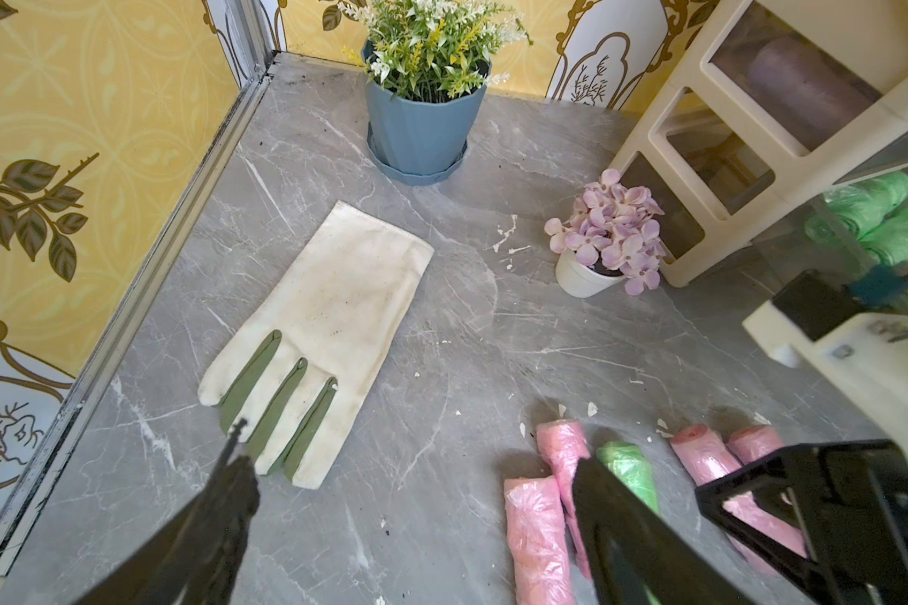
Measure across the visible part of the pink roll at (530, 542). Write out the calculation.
True span ≈ 4.0 cm
Edges: (509, 545), (564, 539)
Apparent span = √((564 - 509)² + (545 - 539)²) = 55 px
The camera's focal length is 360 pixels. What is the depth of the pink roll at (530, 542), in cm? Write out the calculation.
Depth = focal length × true span / apparent span = 360 × 4.0 / 55 = 26.2 cm
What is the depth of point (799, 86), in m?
0.274
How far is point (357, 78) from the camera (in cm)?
54.7
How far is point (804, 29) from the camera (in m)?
0.256
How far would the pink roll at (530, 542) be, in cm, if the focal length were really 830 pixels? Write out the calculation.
Depth = focal length × true span / apparent span = 830 × 4.0 / 55 = 60.4 cm
